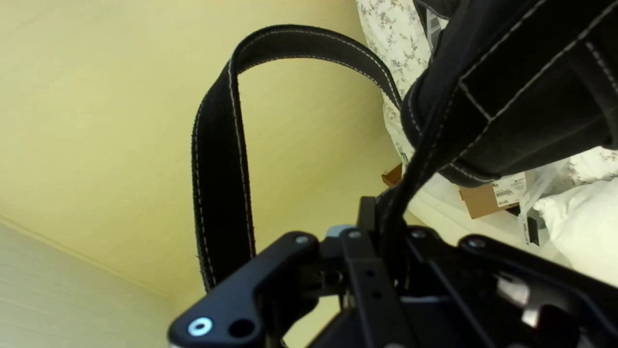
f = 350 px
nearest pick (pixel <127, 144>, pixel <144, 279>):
pixel <127, 144>
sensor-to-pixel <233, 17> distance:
1.32 m
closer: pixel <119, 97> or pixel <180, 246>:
pixel <119, 97>
